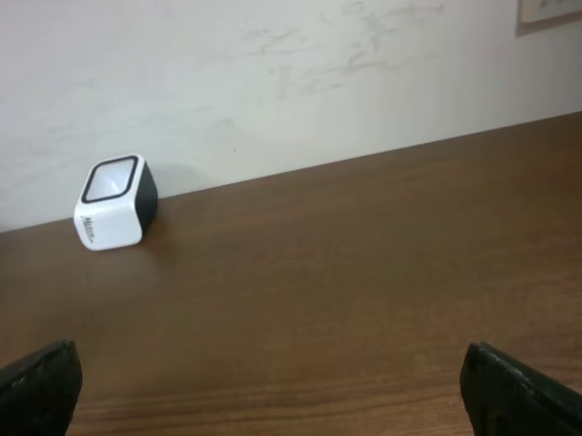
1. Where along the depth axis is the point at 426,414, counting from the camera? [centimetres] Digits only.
25.0
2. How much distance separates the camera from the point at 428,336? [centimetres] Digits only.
30.2
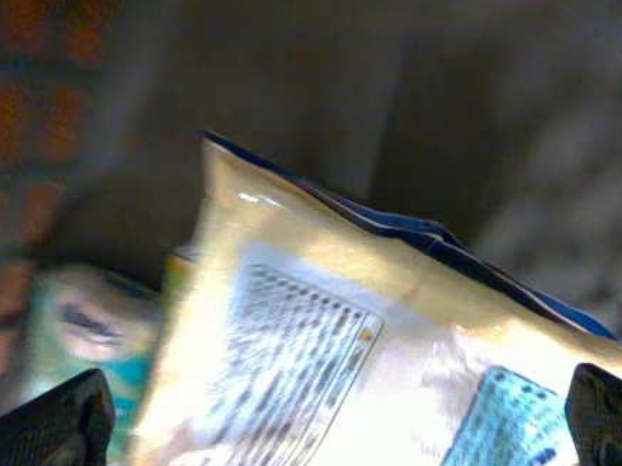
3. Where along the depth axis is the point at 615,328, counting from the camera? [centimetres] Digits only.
16.8
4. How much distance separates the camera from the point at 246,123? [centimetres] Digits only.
17.4
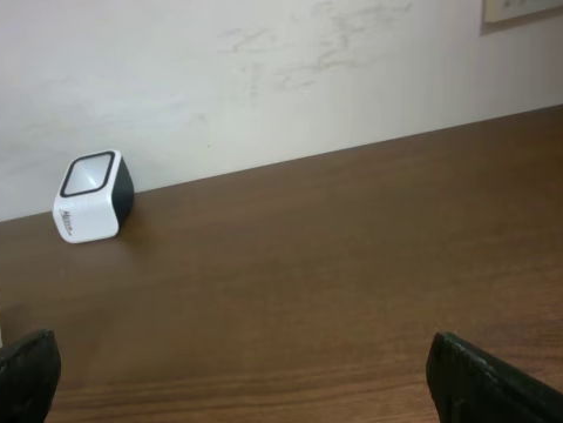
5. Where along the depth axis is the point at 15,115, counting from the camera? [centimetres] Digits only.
55.1
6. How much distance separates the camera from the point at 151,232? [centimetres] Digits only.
50.2
